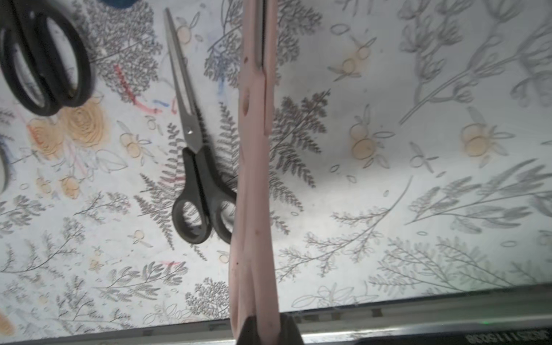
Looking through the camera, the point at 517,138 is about 13 cm away.
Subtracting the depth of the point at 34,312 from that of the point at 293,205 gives -9 cm.
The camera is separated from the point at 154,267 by 20 cm.
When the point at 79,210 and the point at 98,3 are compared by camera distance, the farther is the point at 79,210.
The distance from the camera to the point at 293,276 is 18 cm.
